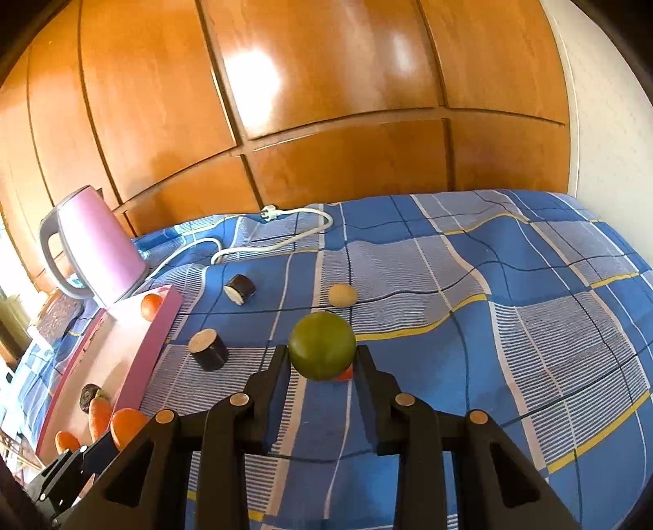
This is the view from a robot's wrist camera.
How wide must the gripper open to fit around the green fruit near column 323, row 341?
Around 3.1 centimeters
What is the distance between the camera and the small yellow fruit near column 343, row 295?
Around 24.2 centimeters
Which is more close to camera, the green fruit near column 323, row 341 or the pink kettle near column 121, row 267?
The green fruit
